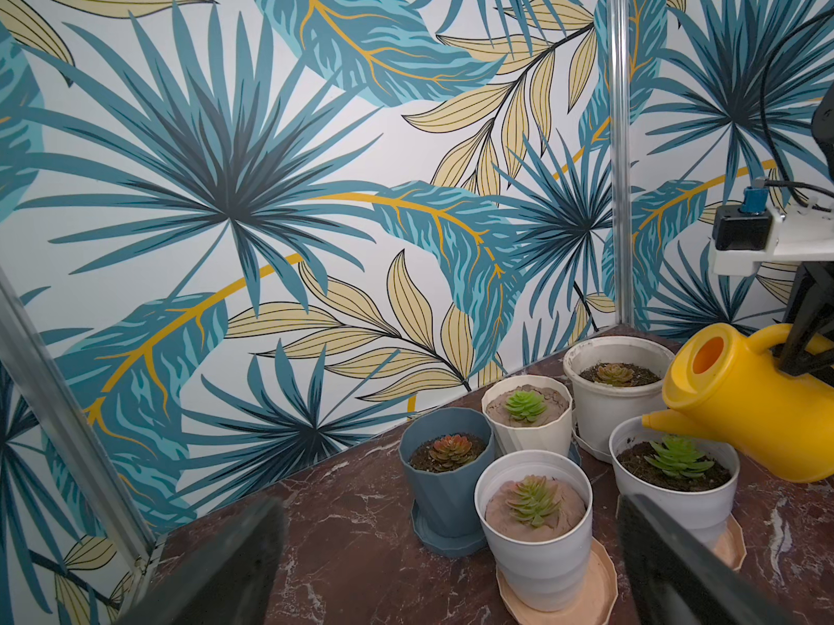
Q1. Along the approach direction, how far must the gripper still advance to reach the yellow watering can seen at 761,411?
A) 0.176m
B) 0.638m
C) 0.335m
A1. A) 0.176m

Q2. Along the approach direction, how far must the gripper still advance to reach the white pot seen at 675,502?
A) 0.114m
B) 0.178m
C) 0.433m
D) 0.278m
A2. B) 0.178m

Q3. Along the approach direction, how far must the gripper still advance to reach the succulent seen at 677,458?
A) 0.487m
B) 0.227m
A3. B) 0.227m

Q4. Compared with the jaws, is the succulent seen at 677,458 on the left or the right?
A) left
B) right
A4. B) right

Q5. How much do the fingers need to go left or right to get in line with the yellow watering can seen at 761,411?
A) right: 0.276m
B) left: 0.276m
A5. A) right: 0.276m

